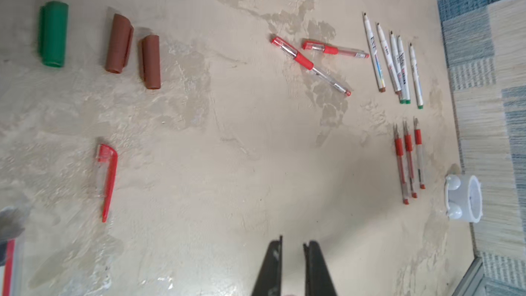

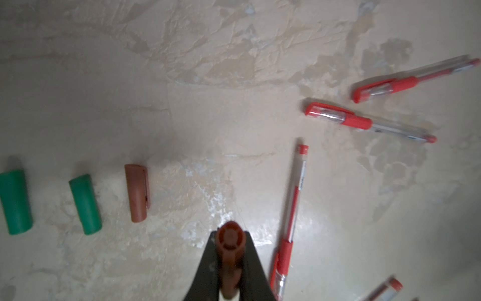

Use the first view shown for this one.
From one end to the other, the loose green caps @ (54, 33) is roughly 0.045 m.
